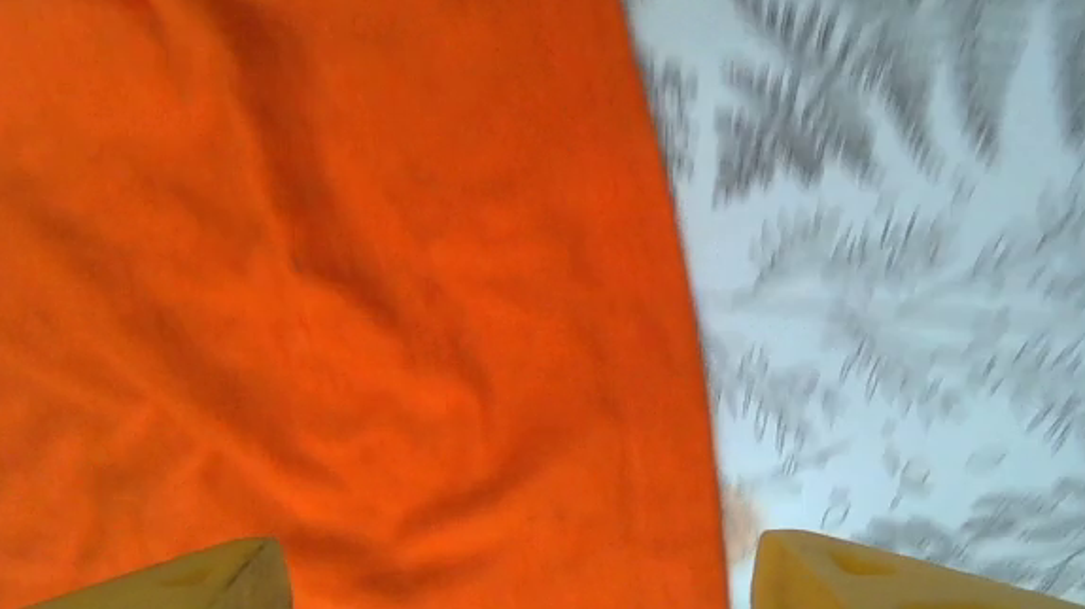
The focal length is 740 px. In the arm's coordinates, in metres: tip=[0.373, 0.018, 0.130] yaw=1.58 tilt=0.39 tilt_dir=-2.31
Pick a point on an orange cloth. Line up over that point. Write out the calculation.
Orange cloth: at (290, 241)
Spot straight below the gripper: (637, 345)
Gap right in the image: about -0.103 m
Gap up in the image: about 0.028 m
Image right, in the arm's axes = (cos(yaw), sin(yaw)) = (cos(1.58), sin(1.58)) = (-0.009, 1.000)
Image up, in the arm's axes = (-sin(yaw), cos(yaw)) = (-1.000, -0.009)
Move = gap right * image right + gap up * image up = -0.103 * (-0.009, 1.000) + 0.028 * (-1.000, -0.009) = (-0.027, -0.103) m
Goal = tip + move = (0.373, 0.018) + (-0.027, -0.103) = (0.346, -0.085) m
Distance to move = sqrt((-0.027)^2 + (-0.103)^2) = 0.106 m
Already lined up (within 0.02 m)? 0.106 >= 0.02, so no
